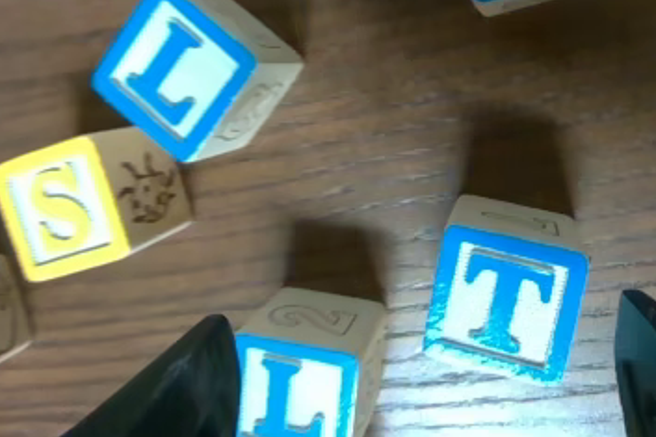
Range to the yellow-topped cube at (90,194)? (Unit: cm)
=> 13.9 centimetres
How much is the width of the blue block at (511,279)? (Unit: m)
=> 0.030 metres
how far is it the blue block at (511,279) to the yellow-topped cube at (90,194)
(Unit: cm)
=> 9.8 centimetres
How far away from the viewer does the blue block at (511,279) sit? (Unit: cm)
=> 12.4 centimetres
